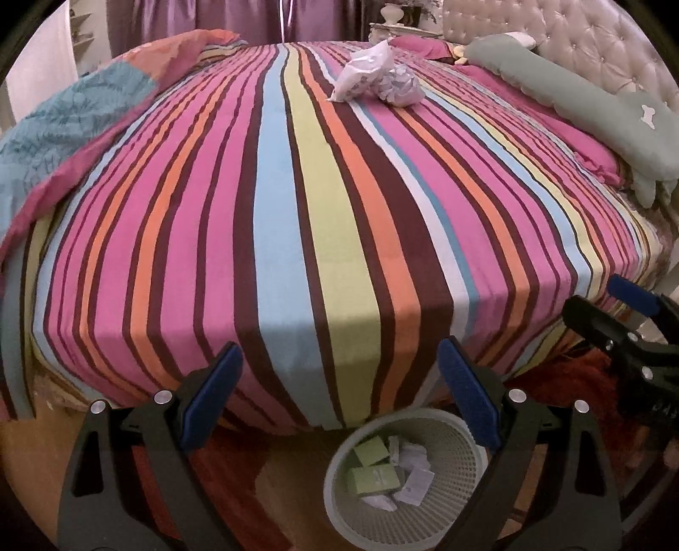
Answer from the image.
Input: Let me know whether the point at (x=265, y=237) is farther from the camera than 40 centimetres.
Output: nope
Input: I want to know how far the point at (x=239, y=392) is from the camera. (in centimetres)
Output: approx. 17.1 centimetres
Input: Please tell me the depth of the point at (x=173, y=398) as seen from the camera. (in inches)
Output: approx. 2.6 inches
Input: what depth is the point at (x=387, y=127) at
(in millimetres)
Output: approx. 260 millimetres
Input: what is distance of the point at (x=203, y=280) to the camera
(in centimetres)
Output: approx. 14.8 centimetres
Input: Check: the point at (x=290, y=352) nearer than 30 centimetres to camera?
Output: yep
